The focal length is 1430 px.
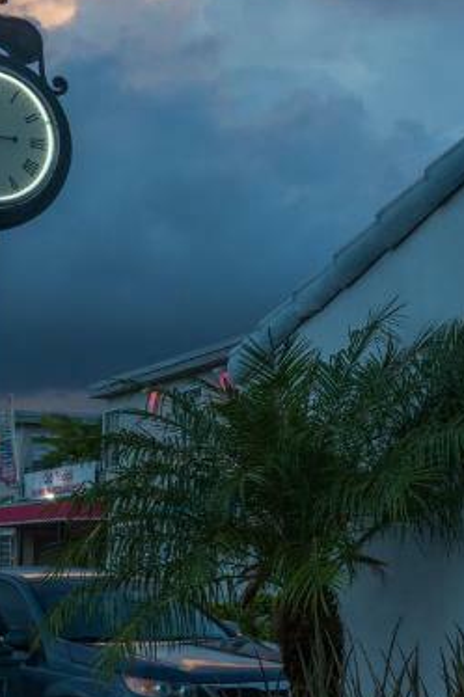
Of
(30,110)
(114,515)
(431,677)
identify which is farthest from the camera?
(431,677)

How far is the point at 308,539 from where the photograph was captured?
8607mm

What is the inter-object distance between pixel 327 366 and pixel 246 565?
148cm

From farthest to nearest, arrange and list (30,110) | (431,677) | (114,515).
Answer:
(431,677)
(114,515)
(30,110)

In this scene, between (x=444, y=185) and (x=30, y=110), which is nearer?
(x=30, y=110)

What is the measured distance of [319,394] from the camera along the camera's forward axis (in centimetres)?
944

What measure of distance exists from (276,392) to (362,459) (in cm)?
69

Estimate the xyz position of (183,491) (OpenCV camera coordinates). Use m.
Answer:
(-0.29, 0.86, 8.60)

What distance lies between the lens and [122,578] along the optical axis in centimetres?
827

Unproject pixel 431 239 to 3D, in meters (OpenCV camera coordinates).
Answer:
(1.46, -0.79, 10.51)

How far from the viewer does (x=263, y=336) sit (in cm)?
1220

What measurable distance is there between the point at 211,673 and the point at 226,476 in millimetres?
1460

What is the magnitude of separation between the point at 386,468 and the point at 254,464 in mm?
791

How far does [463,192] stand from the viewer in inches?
402

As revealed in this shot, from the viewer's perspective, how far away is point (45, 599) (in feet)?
32.5

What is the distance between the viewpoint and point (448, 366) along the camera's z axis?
9544 mm

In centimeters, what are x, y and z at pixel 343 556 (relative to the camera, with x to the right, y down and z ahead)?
(64, 120, 815)

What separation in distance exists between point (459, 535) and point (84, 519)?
2592 millimetres

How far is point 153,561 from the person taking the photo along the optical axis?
8.36m

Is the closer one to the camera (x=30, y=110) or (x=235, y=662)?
(x=30, y=110)

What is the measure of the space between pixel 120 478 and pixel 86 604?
2.91 feet

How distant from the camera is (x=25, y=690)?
9142 millimetres

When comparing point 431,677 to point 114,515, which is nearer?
point 114,515
